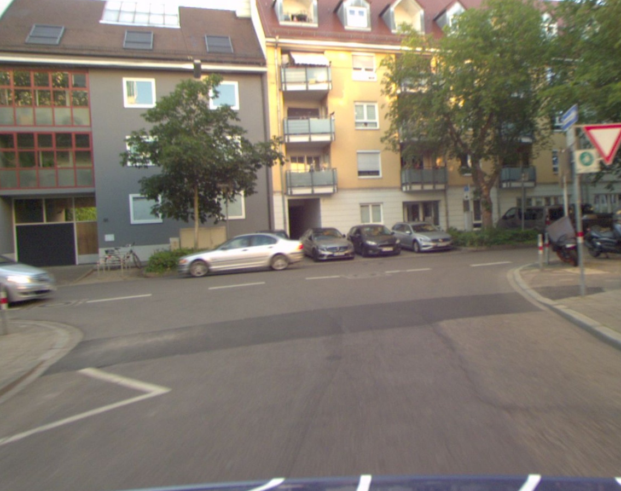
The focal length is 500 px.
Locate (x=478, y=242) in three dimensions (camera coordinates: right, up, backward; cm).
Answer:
(815, 15, -2301)

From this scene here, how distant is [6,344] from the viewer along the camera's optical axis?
9.34 m

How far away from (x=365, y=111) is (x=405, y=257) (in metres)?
11.1

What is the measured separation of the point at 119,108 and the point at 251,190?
8718 millimetres

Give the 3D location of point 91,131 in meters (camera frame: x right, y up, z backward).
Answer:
(-10.48, 5.60, -25.52)

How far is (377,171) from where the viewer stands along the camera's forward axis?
29.1 metres

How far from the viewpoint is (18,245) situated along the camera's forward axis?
1055 inches

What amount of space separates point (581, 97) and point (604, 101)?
39.2 inches

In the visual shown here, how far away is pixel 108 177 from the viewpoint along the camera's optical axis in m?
25.7

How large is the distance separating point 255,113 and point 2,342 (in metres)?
19.9

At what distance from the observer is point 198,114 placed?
2144cm

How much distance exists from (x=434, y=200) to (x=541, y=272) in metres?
18.9

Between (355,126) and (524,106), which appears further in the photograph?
(355,126)

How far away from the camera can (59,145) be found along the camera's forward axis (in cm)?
2883

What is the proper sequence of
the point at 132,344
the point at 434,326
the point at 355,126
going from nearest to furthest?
the point at 434,326 < the point at 132,344 < the point at 355,126

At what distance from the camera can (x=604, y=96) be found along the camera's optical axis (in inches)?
614

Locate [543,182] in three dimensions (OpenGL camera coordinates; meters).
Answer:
(15.45, 4.18, -31.04)

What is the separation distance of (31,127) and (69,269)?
687cm

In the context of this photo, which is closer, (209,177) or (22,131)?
(209,177)

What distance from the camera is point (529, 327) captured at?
724 cm

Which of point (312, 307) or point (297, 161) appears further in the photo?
point (297, 161)

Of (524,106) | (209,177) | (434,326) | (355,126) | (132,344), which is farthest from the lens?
(355,126)

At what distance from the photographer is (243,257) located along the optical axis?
58.0ft
